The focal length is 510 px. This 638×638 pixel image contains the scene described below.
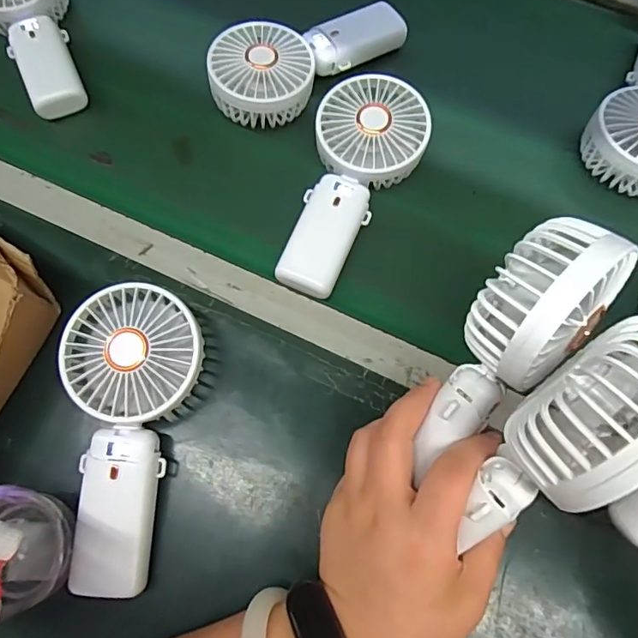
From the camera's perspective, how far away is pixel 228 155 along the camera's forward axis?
0.42 metres

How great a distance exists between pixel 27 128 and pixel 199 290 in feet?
0.76

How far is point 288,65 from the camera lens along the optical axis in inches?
16.01

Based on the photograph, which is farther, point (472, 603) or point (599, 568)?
point (599, 568)

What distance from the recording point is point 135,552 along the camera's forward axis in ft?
0.98

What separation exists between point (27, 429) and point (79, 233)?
0.15 metres

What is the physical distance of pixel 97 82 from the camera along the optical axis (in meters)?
0.45

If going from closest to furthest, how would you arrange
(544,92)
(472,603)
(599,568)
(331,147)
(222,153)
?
(472,603), (599,568), (331,147), (222,153), (544,92)

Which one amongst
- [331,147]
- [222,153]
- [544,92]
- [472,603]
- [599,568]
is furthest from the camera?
[544,92]

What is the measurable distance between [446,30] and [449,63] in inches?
1.71

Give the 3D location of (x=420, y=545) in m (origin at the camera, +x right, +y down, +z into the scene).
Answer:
(0.047, 0.106, 0.246)

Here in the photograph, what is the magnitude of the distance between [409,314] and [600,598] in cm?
21.0

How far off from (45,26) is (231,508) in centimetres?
43.5

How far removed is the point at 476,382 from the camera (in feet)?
0.89

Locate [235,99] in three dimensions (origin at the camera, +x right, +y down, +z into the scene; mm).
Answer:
(-68, -176, 396)

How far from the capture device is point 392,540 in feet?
0.82

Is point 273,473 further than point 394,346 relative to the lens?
No

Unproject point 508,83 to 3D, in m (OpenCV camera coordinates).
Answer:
(0.175, -0.218, 0.470)

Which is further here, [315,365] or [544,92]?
[544,92]

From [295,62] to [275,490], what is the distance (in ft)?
1.09

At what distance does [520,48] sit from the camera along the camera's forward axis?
485mm

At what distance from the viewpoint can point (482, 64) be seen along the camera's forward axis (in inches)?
18.72

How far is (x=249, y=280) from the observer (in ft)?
1.26
